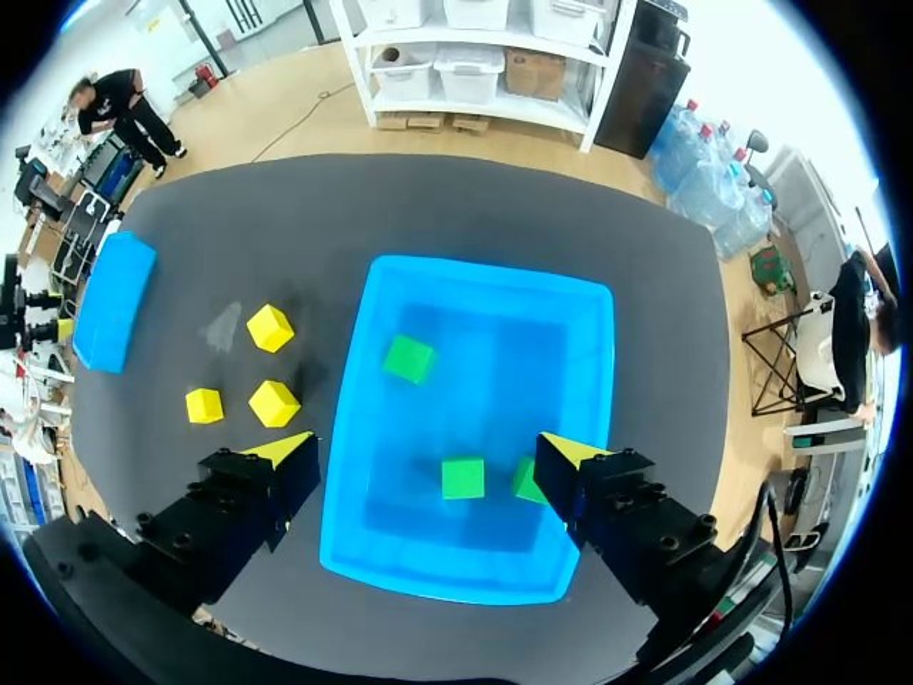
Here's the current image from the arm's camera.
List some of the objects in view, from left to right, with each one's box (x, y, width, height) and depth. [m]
yellow cube: [185, 388, 39, 36], 0.232 m
yellow cube: [247, 304, 47, 48], 0.243 m
yellow cube: [248, 381, 53, 47], 0.224 m
blue plastic tray: [320, 255, 293, 350], 0.244 m
white shelf: [372, 83, 216, 51], 1.033 m
green cube: [382, 334, 55, 51], 0.221 m
green cube: [442, 457, 43, 42], 0.192 m
green cube: [512, 457, 36, 47], 0.194 m

